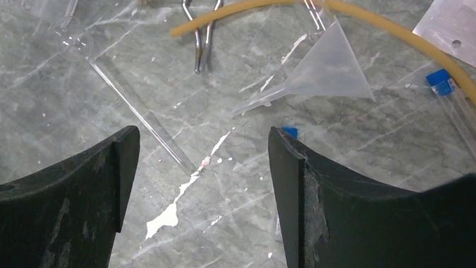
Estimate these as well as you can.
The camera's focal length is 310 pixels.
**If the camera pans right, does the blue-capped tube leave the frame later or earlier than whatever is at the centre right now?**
Later

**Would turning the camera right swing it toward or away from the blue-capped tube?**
Toward

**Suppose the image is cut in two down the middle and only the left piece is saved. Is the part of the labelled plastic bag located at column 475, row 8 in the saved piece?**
No

